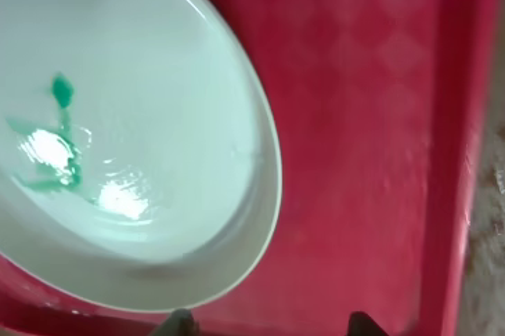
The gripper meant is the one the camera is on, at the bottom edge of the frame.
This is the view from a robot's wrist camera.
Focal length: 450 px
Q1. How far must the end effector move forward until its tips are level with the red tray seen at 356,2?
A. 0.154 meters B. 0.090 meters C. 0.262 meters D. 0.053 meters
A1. B. 0.090 meters

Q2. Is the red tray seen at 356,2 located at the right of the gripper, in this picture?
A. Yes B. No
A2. A. Yes

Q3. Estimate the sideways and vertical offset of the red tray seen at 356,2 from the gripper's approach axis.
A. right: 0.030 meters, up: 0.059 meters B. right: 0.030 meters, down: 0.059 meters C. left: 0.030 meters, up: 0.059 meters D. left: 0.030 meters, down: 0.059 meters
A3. A. right: 0.030 meters, up: 0.059 meters

